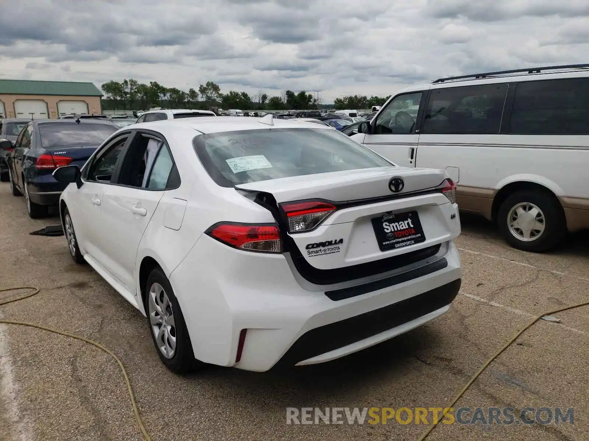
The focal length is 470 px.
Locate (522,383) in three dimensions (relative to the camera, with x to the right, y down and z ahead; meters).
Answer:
(1.41, 1.00, 2.88)

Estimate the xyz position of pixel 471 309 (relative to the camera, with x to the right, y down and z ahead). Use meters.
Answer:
(1.52, 0.77, 4.00)

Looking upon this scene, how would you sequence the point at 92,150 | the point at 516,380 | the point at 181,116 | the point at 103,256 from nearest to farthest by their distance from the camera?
the point at 516,380, the point at 103,256, the point at 92,150, the point at 181,116

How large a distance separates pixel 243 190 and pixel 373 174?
77 centimetres

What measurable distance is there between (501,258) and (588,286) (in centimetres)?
103

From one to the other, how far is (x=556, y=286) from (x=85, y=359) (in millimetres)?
4209

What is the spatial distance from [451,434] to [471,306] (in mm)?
1827

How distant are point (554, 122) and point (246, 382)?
448 cm

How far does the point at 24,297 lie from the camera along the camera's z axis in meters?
4.43

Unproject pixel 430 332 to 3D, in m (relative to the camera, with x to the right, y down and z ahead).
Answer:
(1.04, 0.86, 3.58)

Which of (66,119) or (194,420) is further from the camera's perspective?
(66,119)

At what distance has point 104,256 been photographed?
4.14 meters

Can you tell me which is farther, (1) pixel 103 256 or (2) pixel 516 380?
(1) pixel 103 256

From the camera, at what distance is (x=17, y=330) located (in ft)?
12.3

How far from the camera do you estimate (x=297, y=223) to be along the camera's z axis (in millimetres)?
2359

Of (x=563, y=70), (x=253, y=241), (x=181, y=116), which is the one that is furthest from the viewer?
(x=181, y=116)

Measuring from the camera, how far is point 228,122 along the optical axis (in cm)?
352

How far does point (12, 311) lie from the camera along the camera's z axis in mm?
4113

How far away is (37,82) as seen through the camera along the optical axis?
7488 centimetres

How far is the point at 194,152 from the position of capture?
117 inches

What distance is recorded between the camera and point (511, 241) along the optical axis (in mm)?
5816

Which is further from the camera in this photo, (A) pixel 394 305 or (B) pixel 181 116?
(B) pixel 181 116

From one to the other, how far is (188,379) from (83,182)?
2512 mm
